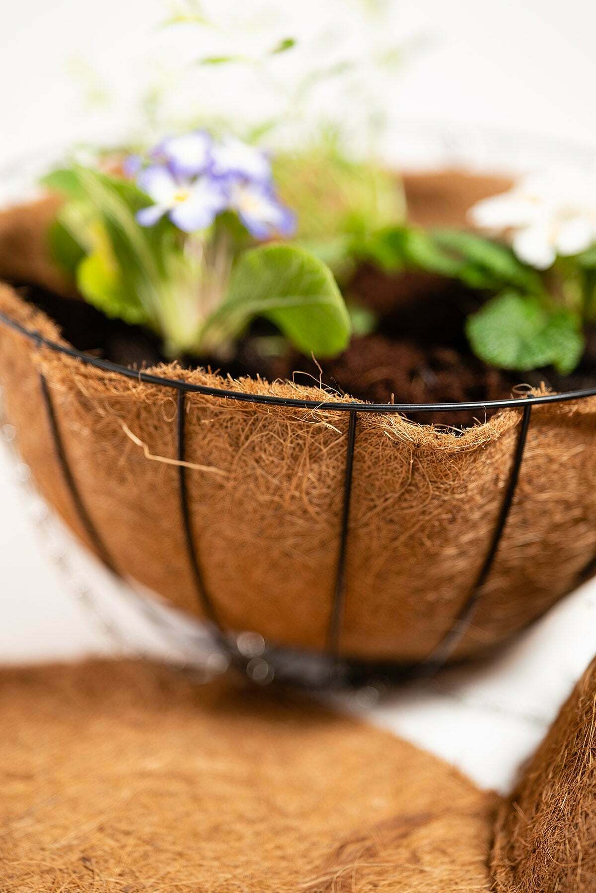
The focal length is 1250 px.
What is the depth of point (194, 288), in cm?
55.4
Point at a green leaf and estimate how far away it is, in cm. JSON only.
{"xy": [285, 300], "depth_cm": 47.9}
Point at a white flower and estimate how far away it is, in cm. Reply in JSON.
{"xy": [180, 199], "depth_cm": 49.5}
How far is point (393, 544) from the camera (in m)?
0.473
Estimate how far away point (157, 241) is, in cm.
52.9
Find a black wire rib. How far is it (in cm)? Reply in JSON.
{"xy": [487, 562], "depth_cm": 48.9}
